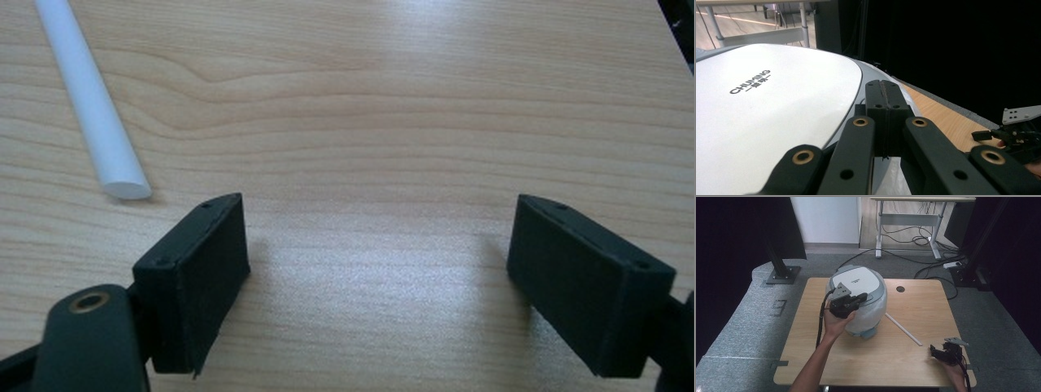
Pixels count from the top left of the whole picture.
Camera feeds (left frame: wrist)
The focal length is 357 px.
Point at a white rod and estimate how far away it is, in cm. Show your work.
Pixel: (91, 101)
Edges: (74, 106), (106, 92)
Size in the image = √((106 − 74)² + (106 − 92)²) = 35 px
Real size ≈ 1.2 cm
Distance from the camera = focal length × real size / size in the image = 357 × 1.2 / 35 = 12.2 cm
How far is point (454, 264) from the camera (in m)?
0.106
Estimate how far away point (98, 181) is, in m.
0.119
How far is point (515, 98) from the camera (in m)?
0.138
